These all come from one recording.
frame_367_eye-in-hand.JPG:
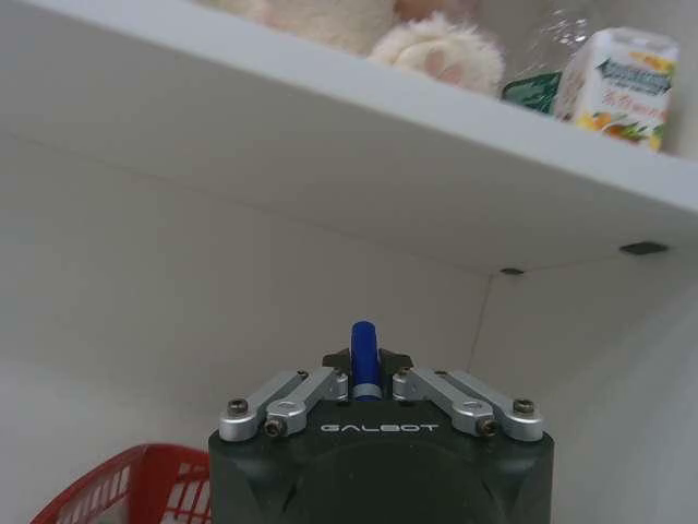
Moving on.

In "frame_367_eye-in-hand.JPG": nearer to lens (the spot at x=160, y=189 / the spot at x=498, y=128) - the spot at x=498, y=128
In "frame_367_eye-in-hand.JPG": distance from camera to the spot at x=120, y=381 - 36.3 cm
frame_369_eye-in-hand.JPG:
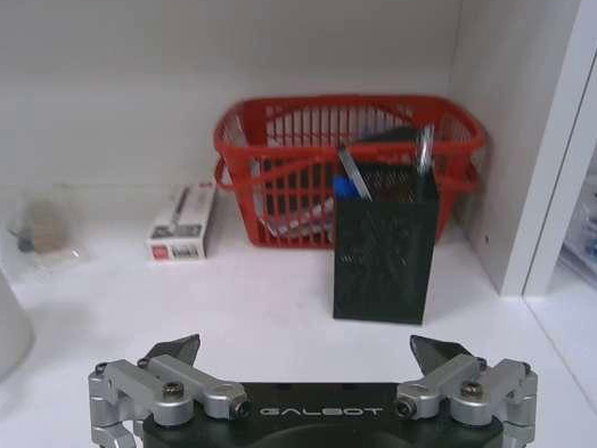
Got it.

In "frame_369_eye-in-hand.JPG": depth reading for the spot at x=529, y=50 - 34.0 cm
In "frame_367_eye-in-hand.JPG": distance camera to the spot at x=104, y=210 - 37.0 cm
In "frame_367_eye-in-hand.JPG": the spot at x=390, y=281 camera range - 39.3 cm
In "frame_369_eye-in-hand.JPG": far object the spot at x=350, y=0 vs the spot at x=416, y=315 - the spot at x=350, y=0
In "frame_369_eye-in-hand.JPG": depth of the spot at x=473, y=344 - 33.6 cm
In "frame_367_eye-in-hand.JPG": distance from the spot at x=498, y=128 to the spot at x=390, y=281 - 24.9 cm
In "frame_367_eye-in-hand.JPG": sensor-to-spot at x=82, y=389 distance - 36.0 cm
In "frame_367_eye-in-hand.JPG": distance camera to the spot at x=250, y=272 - 38.2 cm
